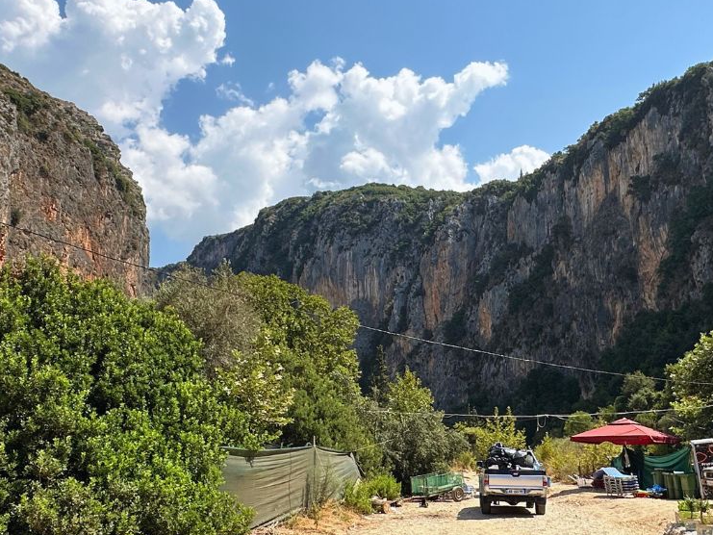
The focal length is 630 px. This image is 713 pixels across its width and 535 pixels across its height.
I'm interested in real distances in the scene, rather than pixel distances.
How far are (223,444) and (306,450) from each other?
366 centimetres

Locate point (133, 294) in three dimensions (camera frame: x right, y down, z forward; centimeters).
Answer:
(-1284, 156, 3603)

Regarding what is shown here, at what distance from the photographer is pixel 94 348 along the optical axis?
8.04 m

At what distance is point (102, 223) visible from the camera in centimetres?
4018

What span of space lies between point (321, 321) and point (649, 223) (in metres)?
56.7

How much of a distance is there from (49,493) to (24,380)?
3.91 ft

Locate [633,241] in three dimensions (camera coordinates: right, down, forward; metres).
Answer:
(34.12, -3.28, 76.91)

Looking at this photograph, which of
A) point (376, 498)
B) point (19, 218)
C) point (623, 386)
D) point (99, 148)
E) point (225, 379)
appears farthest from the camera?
point (623, 386)

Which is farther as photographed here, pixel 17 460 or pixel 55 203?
pixel 55 203

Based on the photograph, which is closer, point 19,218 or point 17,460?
point 17,460

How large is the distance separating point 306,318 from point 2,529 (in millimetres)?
24405

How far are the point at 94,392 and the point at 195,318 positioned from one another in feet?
37.0

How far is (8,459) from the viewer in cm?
638

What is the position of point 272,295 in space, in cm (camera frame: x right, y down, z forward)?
(-395, 133, 2956)

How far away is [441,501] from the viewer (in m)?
19.4

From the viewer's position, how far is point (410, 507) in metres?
17.6

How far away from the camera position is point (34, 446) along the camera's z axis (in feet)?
21.5

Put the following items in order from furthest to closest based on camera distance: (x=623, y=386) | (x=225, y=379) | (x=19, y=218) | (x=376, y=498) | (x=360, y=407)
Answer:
1. (x=623, y=386)
2. (x=19, y=218)
3. (x=360, y=407)
4. (x=376, y=498)
5. (x=225, y=379)

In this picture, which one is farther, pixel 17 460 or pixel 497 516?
pixel 497 516

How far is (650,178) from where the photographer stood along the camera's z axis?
245ft

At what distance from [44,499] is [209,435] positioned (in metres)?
2.77

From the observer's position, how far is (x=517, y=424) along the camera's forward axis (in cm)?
7454

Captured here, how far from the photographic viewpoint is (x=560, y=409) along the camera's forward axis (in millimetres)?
73463
